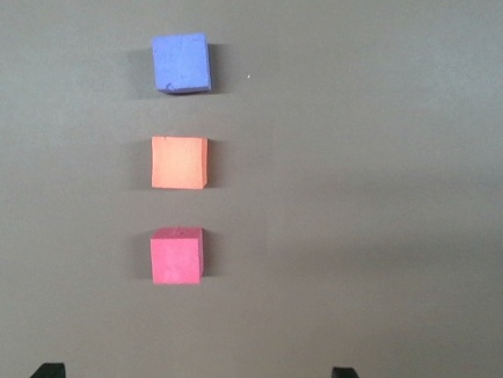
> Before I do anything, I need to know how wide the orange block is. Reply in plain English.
roughly 2.6 inches
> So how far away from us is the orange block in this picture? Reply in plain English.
It's 21.1 inches away.
